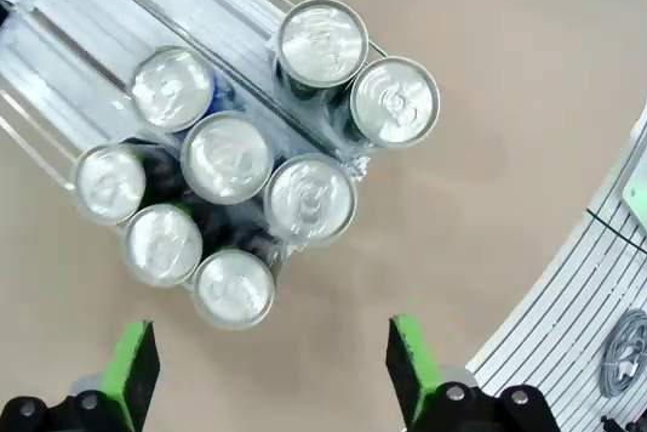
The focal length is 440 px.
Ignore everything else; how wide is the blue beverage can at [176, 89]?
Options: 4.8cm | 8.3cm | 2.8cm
4.8cm
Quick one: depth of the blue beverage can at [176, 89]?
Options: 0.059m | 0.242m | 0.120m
0.242m
